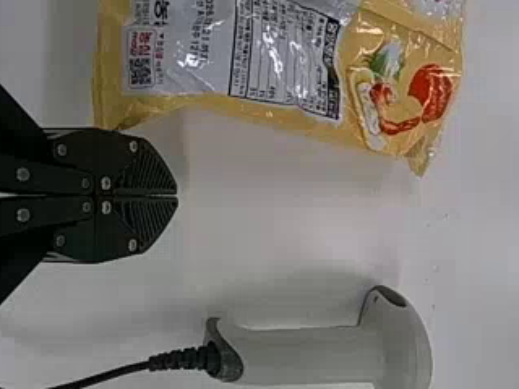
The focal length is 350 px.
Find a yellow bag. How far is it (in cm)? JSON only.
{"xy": [294, 55], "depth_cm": 18.0}
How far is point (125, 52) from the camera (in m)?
0.159
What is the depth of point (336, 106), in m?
0.197
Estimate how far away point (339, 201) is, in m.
0.274
